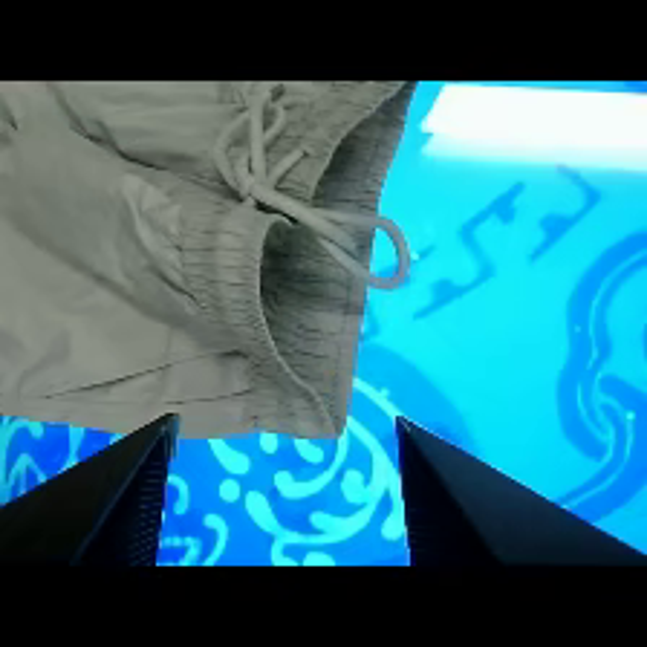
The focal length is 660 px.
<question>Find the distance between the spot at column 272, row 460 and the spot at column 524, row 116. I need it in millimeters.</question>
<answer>230 millimetres</answer>
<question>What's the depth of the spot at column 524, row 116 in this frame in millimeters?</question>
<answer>349 millimetres</answer>
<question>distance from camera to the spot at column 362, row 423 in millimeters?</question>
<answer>367 millimetres</answer>
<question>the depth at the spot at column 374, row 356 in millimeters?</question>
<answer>366 millimetres</answer>
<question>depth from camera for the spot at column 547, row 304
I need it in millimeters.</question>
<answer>342 millimetres</answer>
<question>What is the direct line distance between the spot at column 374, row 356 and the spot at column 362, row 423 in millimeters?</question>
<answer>37 millimetres</answer>
